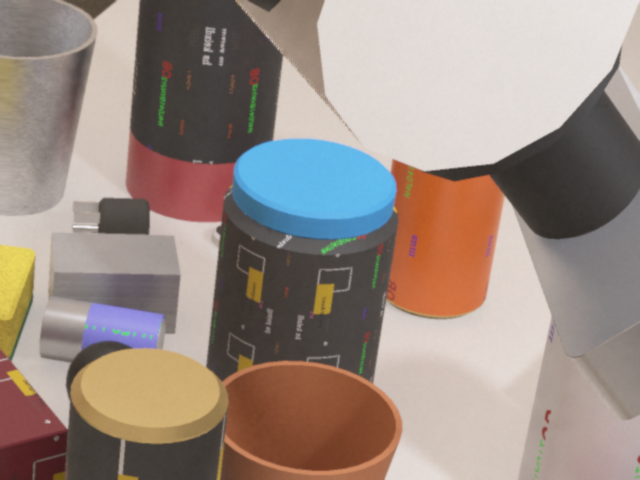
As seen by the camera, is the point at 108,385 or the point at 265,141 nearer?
the point at 108,385

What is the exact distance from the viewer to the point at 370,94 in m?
0.585

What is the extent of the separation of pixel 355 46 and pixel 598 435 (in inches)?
15.84

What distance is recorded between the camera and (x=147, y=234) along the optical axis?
1163mm

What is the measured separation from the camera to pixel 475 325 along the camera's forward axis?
1.140 meters

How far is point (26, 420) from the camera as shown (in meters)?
0.883

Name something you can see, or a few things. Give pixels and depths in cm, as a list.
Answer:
- charger (112, 216): 115.5 cm
- block (117, 271): 107.2 cm

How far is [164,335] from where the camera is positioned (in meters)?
1.067

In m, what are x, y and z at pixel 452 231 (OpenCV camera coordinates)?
(0.073, -0.005, 1.107)

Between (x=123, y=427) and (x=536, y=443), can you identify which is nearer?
(x=123, y=427)

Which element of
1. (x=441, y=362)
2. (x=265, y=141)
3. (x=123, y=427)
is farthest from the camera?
(x=265, y=141)

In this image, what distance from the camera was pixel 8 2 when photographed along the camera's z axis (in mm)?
1195

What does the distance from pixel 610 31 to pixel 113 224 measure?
587 mm

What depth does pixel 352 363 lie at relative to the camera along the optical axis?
3.330 ft

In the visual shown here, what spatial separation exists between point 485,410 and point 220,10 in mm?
273

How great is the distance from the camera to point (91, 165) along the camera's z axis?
1.251m

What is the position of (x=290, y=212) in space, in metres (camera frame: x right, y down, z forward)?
(-0.014, -0.013, 0.965)

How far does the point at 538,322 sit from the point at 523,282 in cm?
4.4
